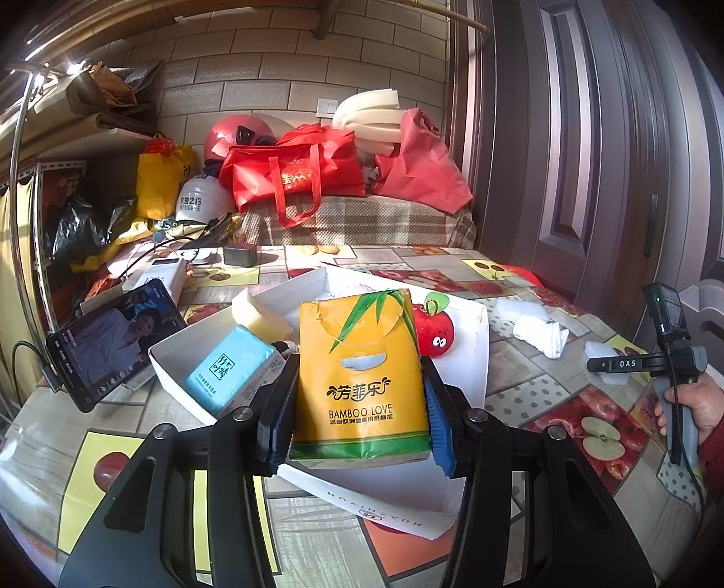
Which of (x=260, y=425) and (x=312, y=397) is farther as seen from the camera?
(x=312, y=397)

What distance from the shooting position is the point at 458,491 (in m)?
0.141

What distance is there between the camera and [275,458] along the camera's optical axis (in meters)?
0.069

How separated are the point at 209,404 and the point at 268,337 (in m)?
0.095

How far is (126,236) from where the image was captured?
63.3 centimetres

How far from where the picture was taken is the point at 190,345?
22.5 cm

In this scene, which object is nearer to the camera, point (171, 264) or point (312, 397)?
point (312, 397)

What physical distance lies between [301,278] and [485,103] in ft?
3.080

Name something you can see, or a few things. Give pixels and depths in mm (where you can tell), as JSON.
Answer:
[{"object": "blue tissue pack", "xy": [231, 367], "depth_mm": 187}, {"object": "white box", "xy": [475, 358]}, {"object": "red apple plush", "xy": [435, 333], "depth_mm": 278}, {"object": "phone", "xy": [113, 344]}, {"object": "yellow sponge", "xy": [260, 312], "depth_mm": 252}, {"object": "power bank", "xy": [163, 276]}]

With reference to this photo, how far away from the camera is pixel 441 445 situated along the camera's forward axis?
0.243 feet

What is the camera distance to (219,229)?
2.478 ft

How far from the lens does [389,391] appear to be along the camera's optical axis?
0.094 m

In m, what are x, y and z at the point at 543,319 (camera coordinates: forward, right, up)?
(0.339, 0.268, -0.032)

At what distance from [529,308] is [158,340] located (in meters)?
0.470

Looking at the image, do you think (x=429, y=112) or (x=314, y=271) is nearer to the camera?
(x=314, y=271)

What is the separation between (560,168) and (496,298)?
628 mm

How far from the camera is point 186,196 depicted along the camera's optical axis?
725mm

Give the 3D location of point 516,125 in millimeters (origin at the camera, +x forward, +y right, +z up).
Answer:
(757, 581, 627)
